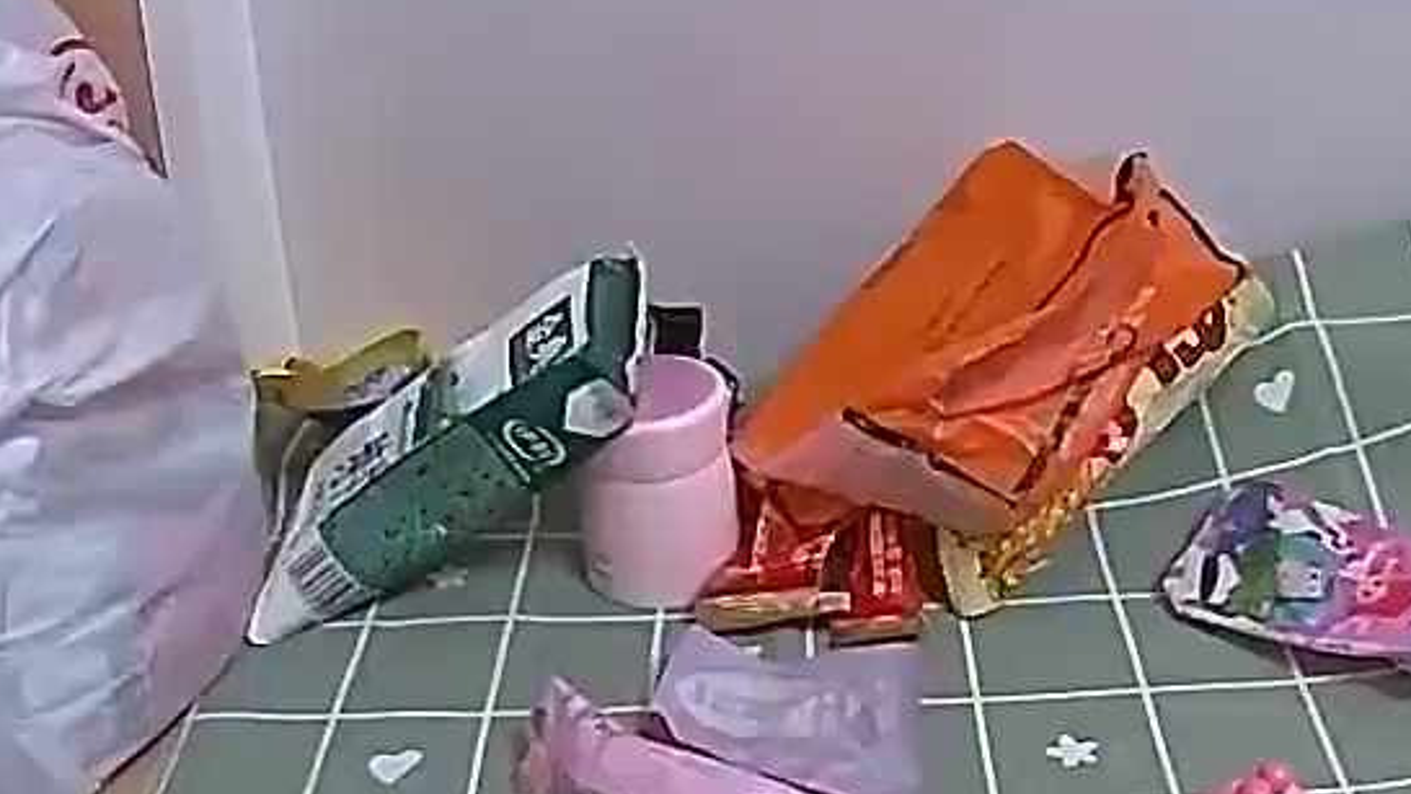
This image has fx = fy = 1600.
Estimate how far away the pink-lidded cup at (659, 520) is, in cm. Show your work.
Real size ≈ 7.9 cm
Edge pixels: (650, 358), (664, 609)
Size in the image = sqrt((664 - 650)^2 + (609 - 358)^2) = 251 px
Depth = focal length * real size / size in the image = 1600 * 7.9 / 251 = 50.4 cm
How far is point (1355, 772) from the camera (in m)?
0.433
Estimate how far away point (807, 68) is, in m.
0.552
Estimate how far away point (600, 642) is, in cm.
48.9
